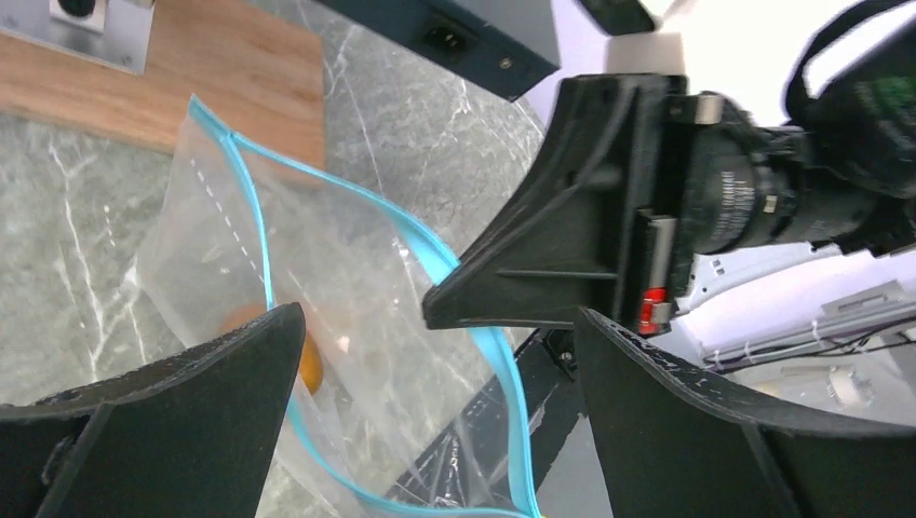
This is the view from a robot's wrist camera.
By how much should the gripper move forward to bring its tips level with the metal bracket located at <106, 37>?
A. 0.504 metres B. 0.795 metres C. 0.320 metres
C

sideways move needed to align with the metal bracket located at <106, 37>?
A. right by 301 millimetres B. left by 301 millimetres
B

